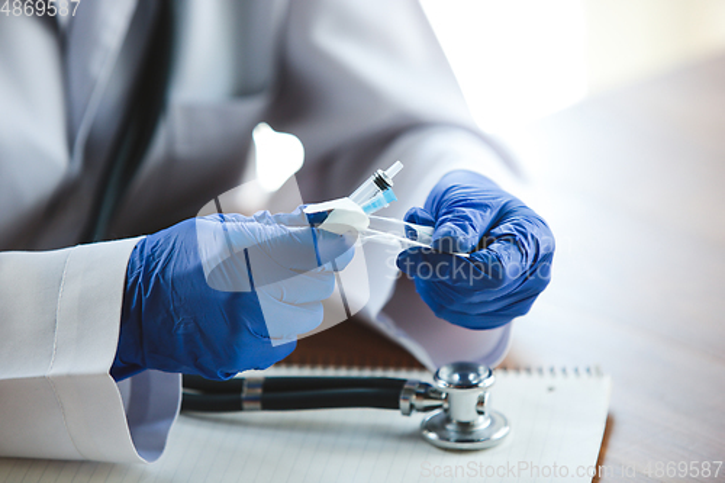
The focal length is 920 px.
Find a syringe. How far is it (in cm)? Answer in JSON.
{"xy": [377, 190], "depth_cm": 44.2}
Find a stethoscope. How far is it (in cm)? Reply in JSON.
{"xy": [370, 392], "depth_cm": 50.0}
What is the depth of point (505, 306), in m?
0.495
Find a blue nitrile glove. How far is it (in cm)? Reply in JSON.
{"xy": [225, 293], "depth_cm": 45.3}
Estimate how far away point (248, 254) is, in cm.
45.4
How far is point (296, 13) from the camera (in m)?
0.669
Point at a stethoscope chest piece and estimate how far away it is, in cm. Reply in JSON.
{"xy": [464, 409], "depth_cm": 47.9}
